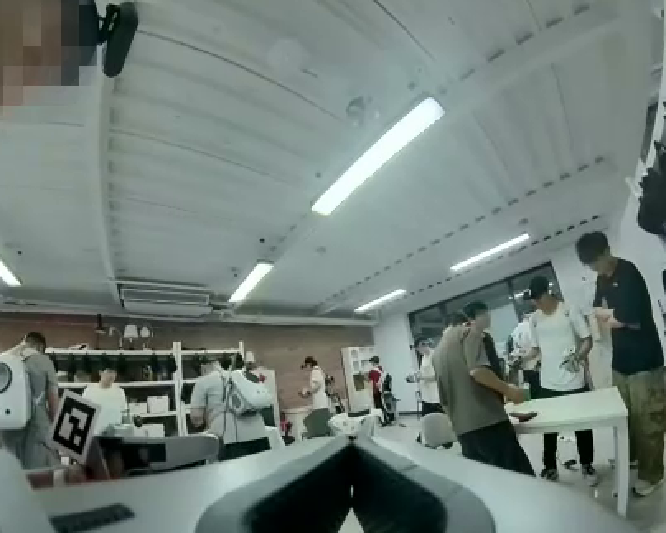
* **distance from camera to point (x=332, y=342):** 220.0 inches
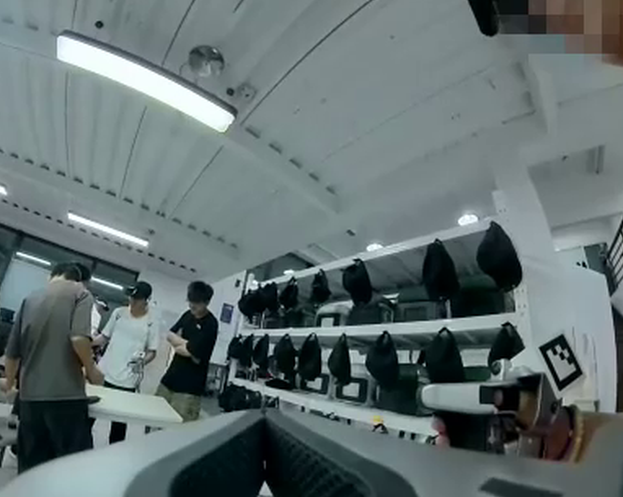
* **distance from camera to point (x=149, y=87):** 45.2 inches
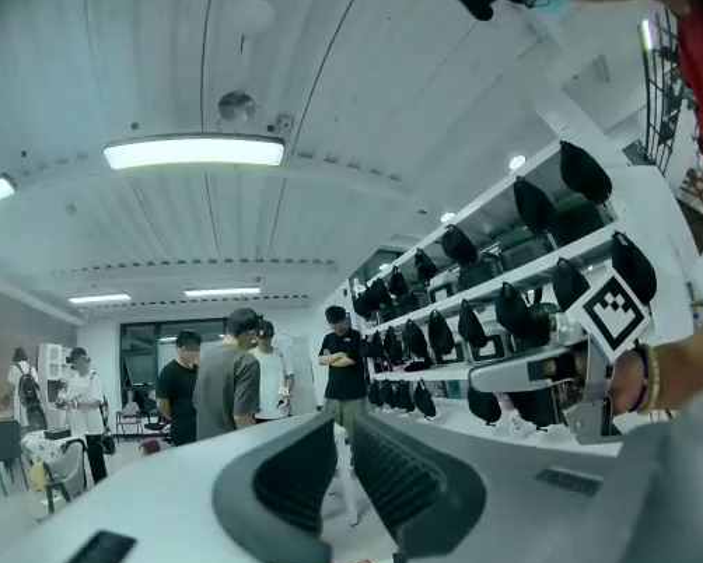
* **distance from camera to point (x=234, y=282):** 138.3 inches
